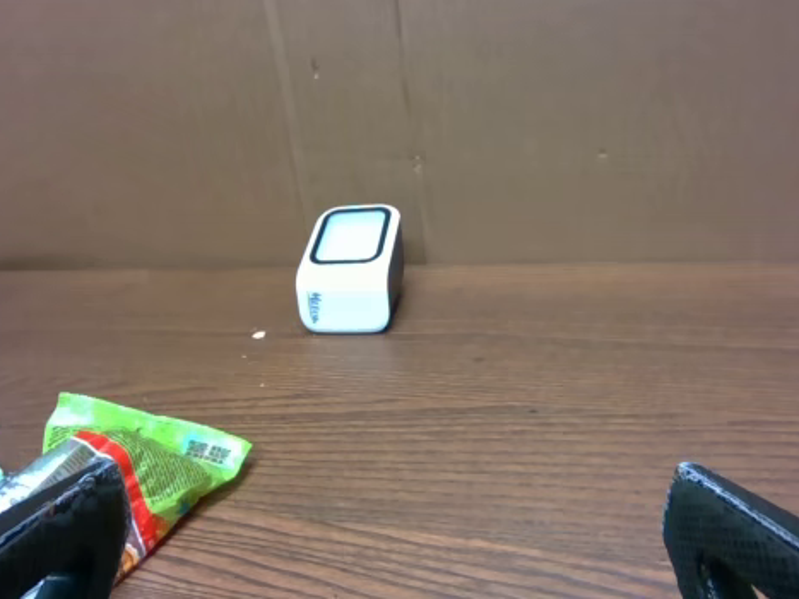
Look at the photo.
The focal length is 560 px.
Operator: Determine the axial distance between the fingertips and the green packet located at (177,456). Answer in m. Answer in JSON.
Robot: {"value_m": 0.208}
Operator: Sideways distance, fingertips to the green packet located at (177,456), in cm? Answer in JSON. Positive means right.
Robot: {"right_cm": -14.2}
